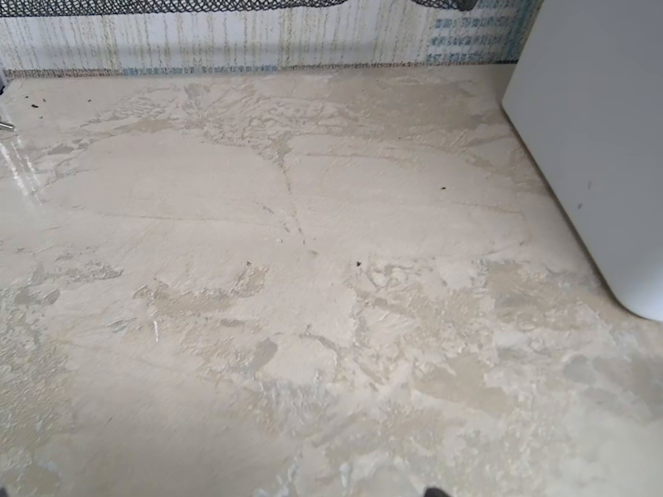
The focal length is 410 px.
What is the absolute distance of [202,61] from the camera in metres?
0.378

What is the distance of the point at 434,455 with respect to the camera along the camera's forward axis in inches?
7.05

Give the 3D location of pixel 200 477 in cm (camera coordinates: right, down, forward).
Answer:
(-5.2, 8.6, 15.3)

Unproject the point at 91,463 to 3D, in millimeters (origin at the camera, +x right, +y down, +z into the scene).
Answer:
(-97, 83, 145)

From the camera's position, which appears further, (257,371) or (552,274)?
(552,274)

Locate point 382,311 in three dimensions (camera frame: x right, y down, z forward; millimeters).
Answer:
(23, 30, 222)

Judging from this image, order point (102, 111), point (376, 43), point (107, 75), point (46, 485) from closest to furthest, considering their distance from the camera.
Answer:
point (46, 485)
point (102, 111)
point (107, 75)
point (376, 43)

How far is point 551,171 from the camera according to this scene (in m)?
0.299

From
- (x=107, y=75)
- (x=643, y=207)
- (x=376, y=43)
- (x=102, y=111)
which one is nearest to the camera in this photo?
(x=643, y=207)

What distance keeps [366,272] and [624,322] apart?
119 millimetres

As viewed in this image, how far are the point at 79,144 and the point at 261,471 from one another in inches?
10.24

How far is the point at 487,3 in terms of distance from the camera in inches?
16.07

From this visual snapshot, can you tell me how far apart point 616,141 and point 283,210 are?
0.546 ft

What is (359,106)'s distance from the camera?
1.159 feet

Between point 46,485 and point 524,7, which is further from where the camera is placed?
point 524,7

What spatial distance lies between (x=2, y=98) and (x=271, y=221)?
0.282 m

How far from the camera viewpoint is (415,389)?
0.197 m

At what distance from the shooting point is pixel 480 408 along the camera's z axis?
0.646 feet

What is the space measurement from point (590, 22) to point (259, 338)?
0.240 metres

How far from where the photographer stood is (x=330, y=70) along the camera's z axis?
39.2 cm

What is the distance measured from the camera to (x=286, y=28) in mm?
378

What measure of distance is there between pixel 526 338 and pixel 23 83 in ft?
1.416

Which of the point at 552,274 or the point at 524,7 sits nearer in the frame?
the point at 552,274
